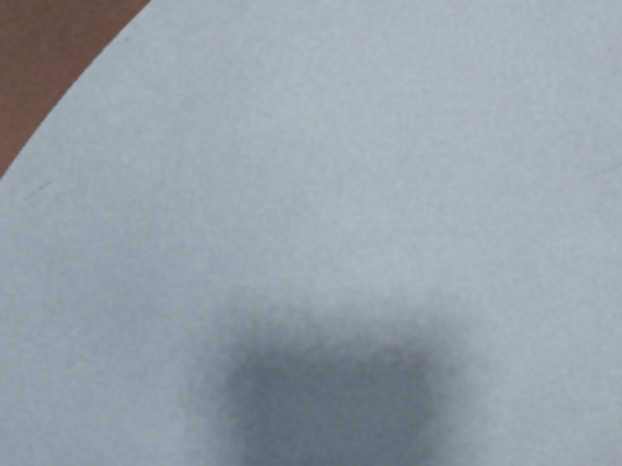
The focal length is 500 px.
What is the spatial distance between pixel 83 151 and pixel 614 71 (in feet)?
0.485

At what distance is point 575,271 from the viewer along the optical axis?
11.3cm

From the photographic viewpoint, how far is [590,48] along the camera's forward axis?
0.111m

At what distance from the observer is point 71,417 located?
0.451ft

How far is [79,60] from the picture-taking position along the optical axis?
0.133m

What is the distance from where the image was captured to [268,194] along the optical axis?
4.92 inches

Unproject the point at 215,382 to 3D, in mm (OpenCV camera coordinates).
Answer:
(-27, 40, 129)

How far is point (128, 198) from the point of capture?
0.430 ft

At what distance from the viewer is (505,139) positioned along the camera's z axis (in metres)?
0.115

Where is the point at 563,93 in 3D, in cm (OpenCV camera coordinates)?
(6.3, -3.7, 11.2)

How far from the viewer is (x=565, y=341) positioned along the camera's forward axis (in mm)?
114

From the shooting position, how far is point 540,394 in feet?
0.378

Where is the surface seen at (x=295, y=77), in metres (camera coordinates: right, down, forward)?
(-0.005, -0.040, 0.123)
